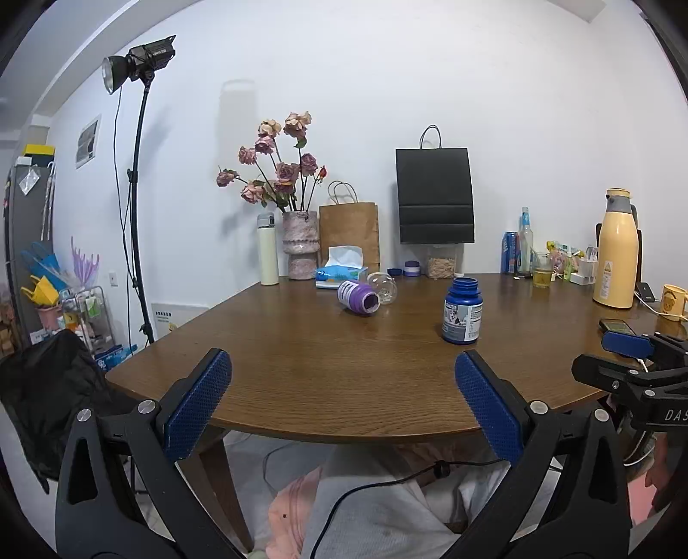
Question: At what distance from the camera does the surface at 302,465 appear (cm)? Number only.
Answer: 77

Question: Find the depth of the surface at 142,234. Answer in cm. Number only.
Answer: 107

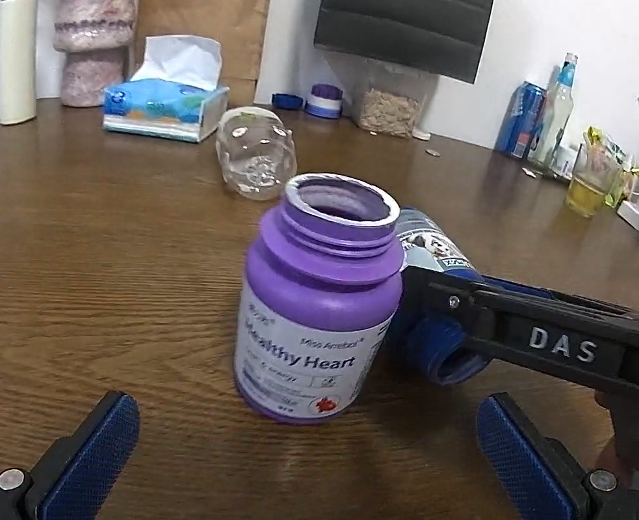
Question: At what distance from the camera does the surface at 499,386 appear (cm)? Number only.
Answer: 21

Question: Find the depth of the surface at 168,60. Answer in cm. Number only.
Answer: 43

